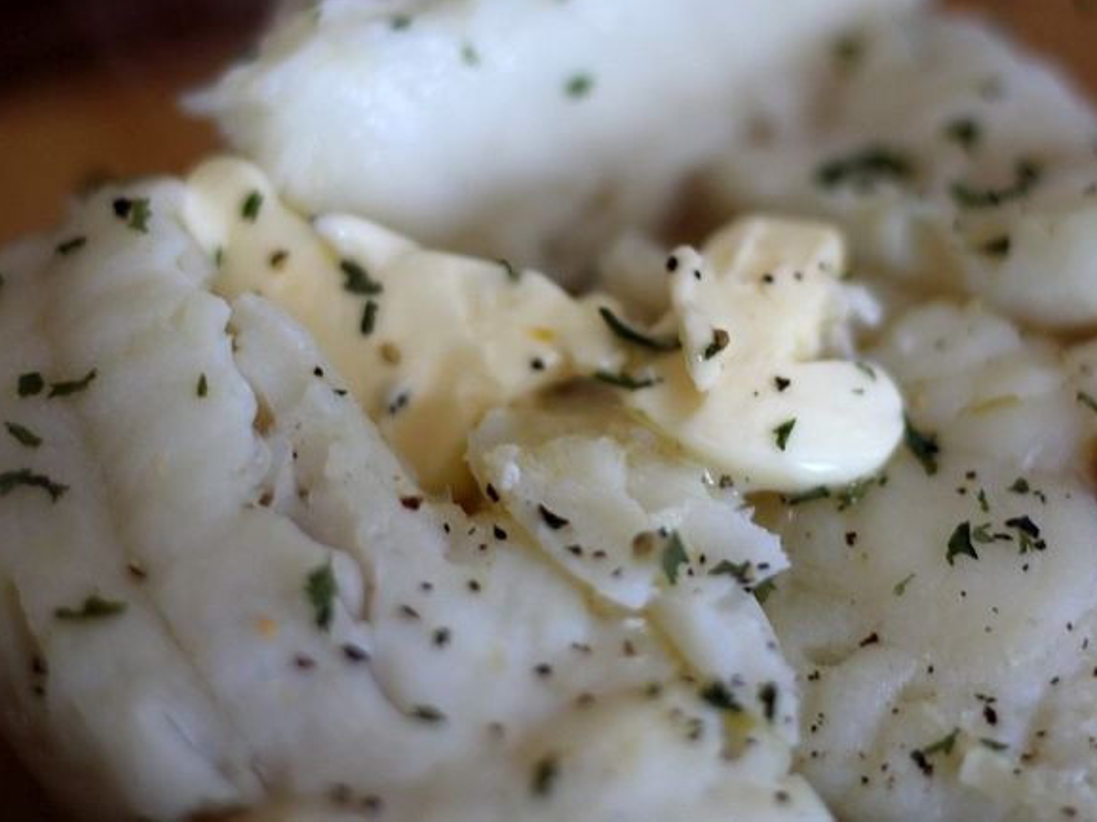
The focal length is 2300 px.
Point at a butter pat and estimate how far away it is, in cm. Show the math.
Location: (400, 314)
Opposite edges: (187, 204), (613, 368)
Apparent span = √((613 − 187)² + (368 − 204)²) = 456 px
True span ≈ 2.6 cm
Distance = focal length × true span / apparent span = 2300 × 2.6 / 456 = 13.1 cm
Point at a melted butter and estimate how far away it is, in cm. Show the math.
Location: (556, 337)
Opposite edges: (191, 229), (898, 400)
Apparent span = √((898 − 191)² + (400 − 229)²) = 727 px
True span ≈ 4.2 cm
Distance = focal length × true span / apparent span = 2300 × 4.2 / 727 = 13.3 cm
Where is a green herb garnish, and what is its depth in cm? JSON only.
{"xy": [864, 168], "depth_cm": 15.6}
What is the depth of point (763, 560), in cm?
11.9
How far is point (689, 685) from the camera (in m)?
0.115
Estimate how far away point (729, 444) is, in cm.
12.4
